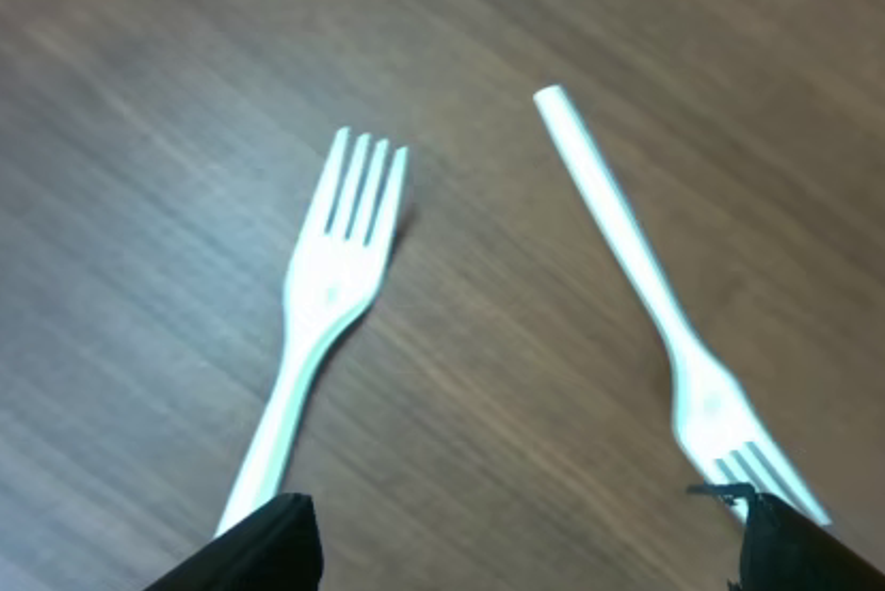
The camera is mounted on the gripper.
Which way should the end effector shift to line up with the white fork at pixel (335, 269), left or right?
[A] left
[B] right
A
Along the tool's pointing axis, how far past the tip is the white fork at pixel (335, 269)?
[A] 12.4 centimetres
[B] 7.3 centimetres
A
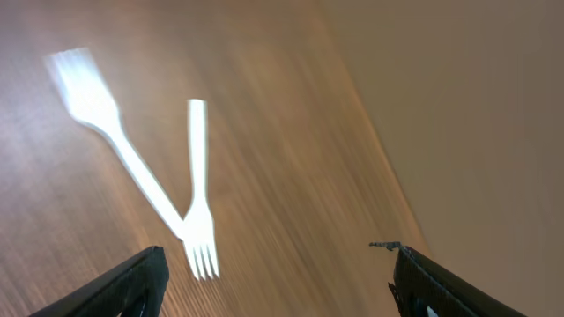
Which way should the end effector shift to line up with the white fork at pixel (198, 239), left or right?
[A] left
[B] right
A
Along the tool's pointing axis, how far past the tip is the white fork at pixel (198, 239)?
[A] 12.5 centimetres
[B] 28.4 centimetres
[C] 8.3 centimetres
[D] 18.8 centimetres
A
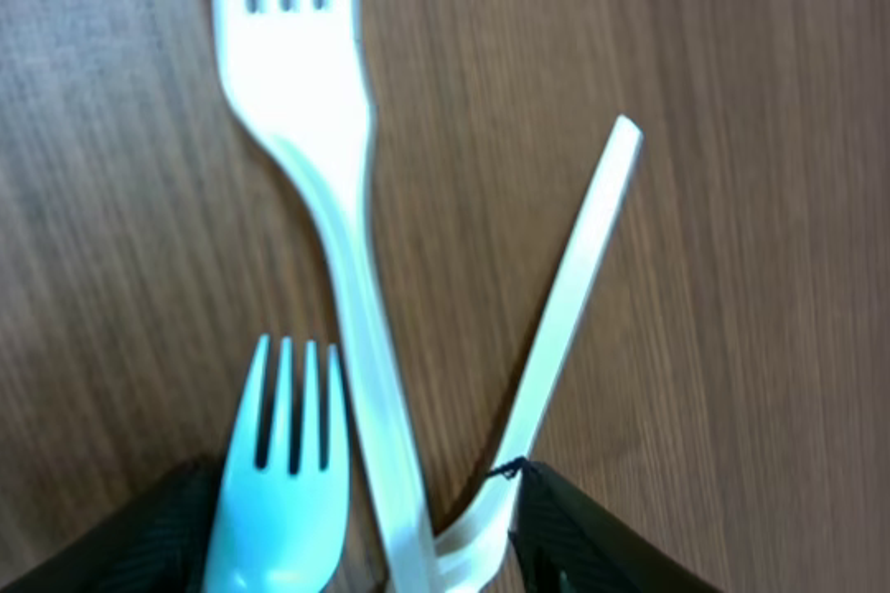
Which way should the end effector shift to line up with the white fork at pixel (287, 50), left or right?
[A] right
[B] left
B
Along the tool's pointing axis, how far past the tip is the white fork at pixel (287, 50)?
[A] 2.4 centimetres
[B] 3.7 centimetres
B
